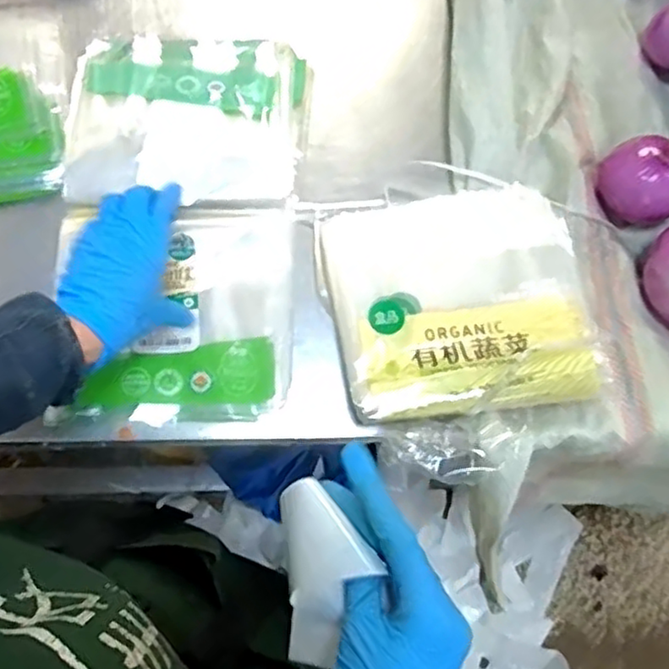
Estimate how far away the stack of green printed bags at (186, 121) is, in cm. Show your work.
Endpoints: (65, 122), (305, 122)
Real size ≈ 23.5 cm
Size in pixels = 305 − 65 = 240 px
Focal length ≈ 670 px
Distance from the camera = focal length × real size ÷ size in pixels = 670 × 23.5 ÷ 240 = 65.6 cm
